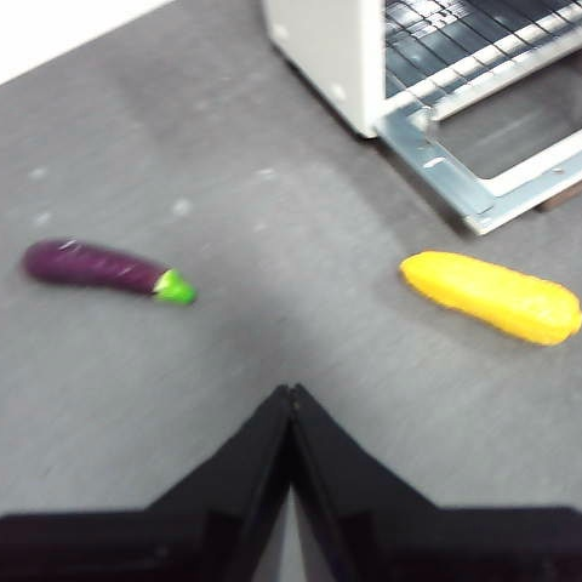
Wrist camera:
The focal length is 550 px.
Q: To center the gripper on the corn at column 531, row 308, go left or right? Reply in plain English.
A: Right, as far as I can tell.
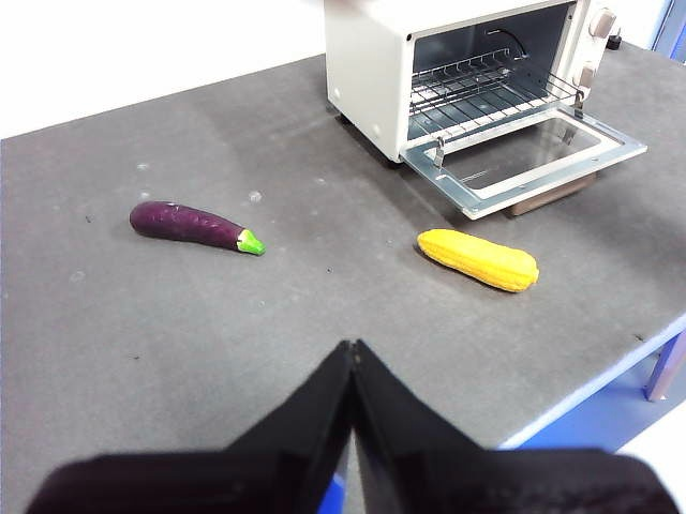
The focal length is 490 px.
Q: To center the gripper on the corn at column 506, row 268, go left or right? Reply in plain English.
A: Right, as far as I can tell.
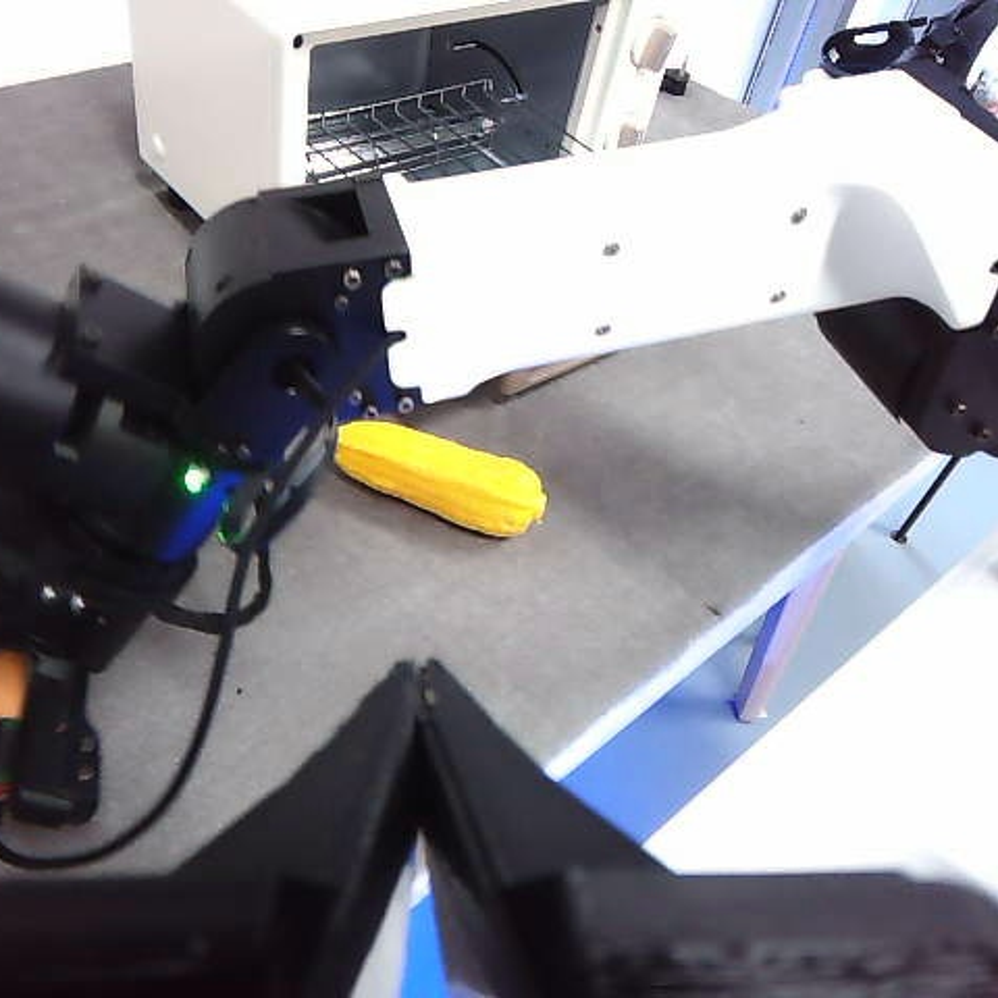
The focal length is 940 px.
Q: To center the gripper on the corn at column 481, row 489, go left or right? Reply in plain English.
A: Right, as far as I can tell.
